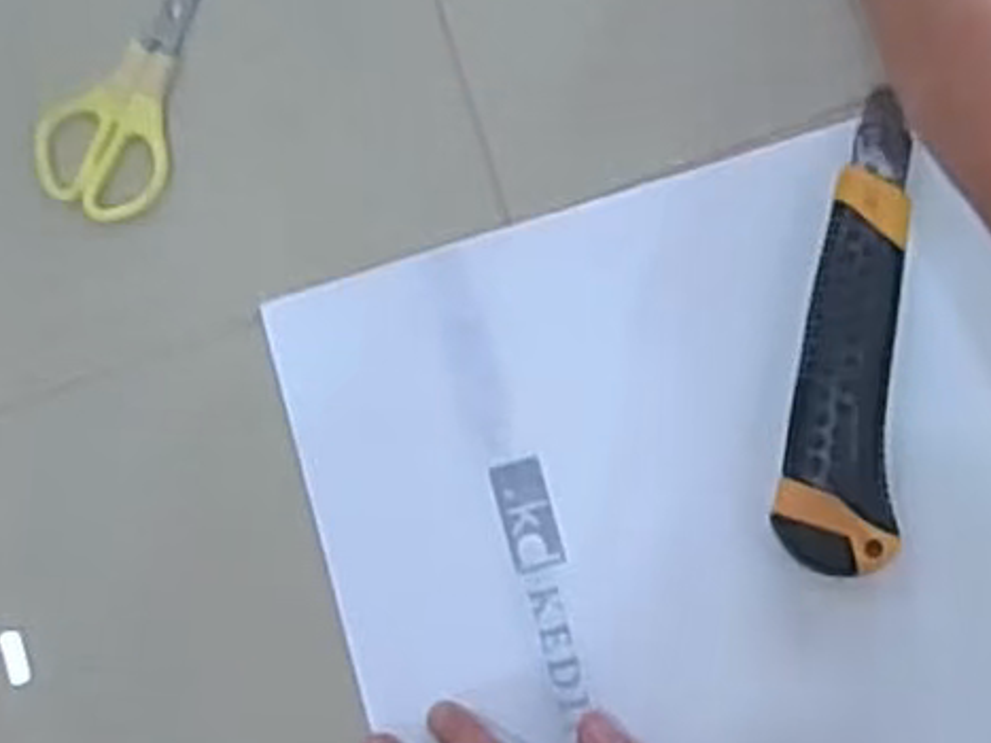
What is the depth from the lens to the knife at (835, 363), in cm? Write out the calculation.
Edges: (875, 89), (863, 576)
Physical span parallel to the image plane ≈ 16.4 cm
Span in the image = √((875 - 863)² + (576 - 89)²) = 487 px
Focal length ≈ 1410 px
Distance from the camera = focal length · physical span / span in the image = 1410 · 16.4 / 487 = 47.5 cm
